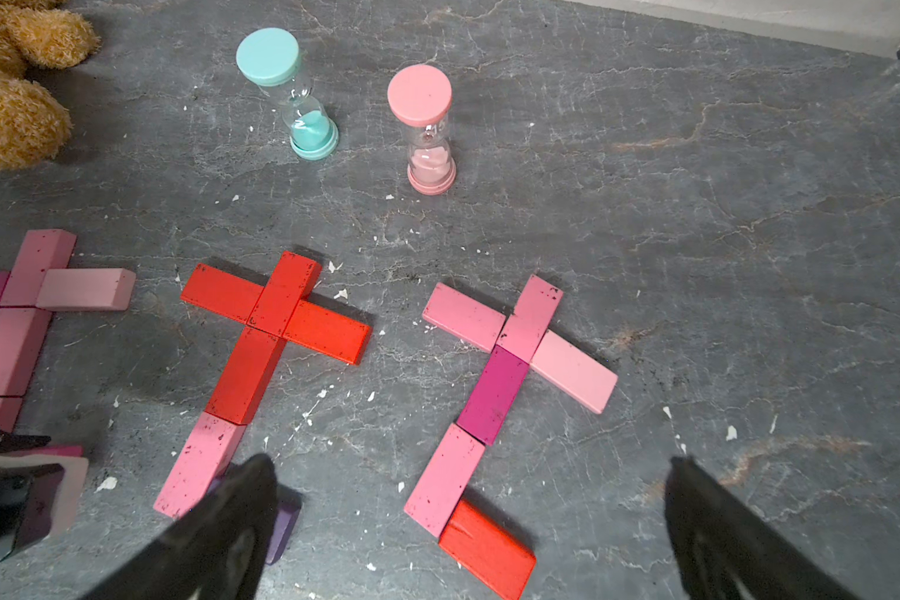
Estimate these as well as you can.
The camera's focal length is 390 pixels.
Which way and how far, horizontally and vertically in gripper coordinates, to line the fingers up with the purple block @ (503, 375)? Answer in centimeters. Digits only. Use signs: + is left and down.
(-1.8, 11.7)
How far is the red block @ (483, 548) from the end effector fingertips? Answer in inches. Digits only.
8.1
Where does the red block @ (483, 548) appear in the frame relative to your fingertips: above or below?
below
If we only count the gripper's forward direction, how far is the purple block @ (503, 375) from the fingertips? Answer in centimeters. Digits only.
15.8
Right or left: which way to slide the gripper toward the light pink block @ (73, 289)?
left
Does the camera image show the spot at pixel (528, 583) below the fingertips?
yes
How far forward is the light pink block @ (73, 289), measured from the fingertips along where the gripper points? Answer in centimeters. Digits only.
19.5
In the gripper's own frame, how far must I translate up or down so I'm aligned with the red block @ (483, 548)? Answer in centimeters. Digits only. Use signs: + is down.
18.7
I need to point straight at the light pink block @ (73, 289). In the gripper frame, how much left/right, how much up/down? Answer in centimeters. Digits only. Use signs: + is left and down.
(31.5, 7.4)
